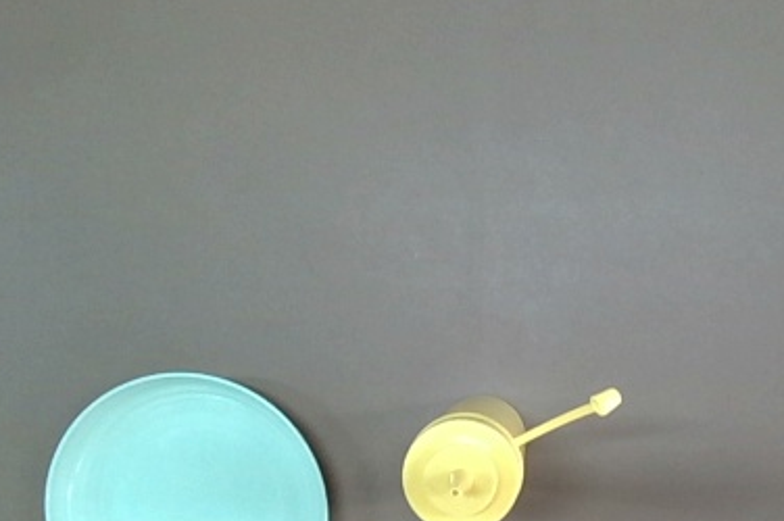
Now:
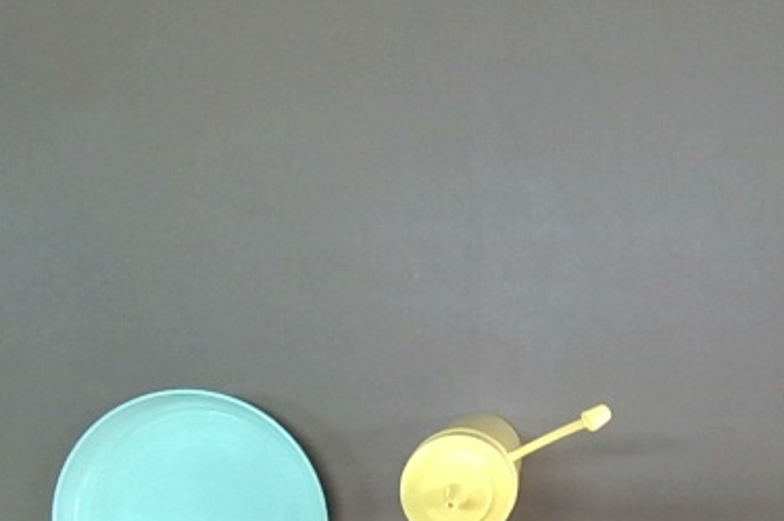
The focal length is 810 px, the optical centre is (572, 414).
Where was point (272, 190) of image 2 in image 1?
[267, 166]
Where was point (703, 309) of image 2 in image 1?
[712, 289]
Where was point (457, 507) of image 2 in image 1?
[462, 494]
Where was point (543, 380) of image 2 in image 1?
[547, 362]
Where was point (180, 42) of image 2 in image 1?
[170, 12]
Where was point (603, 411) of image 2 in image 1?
[613, 395]
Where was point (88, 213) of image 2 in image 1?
[77, 190]
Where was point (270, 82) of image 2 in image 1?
[263, 53]
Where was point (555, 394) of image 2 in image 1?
[560, 377]
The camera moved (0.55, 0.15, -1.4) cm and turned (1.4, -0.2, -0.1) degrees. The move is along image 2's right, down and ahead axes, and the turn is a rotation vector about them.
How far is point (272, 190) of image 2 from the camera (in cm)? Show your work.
In image 1: (267, 166)
Lens distortion: small
With the camera's turn undone = (267, 166) rotated by (-1.4, 0.2, 0.1) degrees = (273, 187)
Disparity in y = 187 − 190 = -3 px, too small to triangulate
Depth ≈ 58.3 cm
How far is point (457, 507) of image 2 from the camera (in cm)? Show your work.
In image 1: (462, 494)
Lens distortion: small
With the camera's turn undone = (462, 494) rotated by (-1.4, 0.2, 0.1) degrees = (464, 514)
Disparity in x = 464 − 457 = 7 px, too small to triangulate
Depth ≈ 42.7 cm
